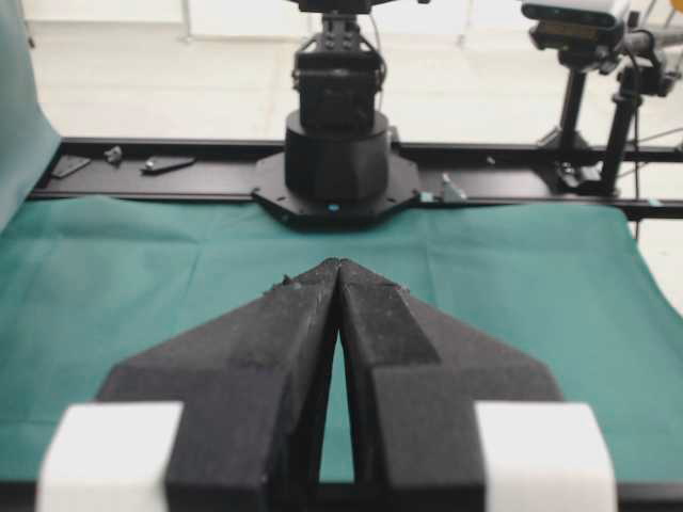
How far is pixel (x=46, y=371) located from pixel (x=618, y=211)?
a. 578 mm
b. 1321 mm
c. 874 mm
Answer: a.
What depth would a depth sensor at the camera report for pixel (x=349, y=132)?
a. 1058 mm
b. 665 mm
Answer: b.
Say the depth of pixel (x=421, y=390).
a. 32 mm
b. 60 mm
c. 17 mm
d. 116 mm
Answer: b.
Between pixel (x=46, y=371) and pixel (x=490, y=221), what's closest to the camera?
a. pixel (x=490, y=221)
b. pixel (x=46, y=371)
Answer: b.
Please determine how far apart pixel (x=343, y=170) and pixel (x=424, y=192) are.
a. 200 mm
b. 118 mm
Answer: b.
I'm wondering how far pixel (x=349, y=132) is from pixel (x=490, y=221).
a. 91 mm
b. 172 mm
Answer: b.
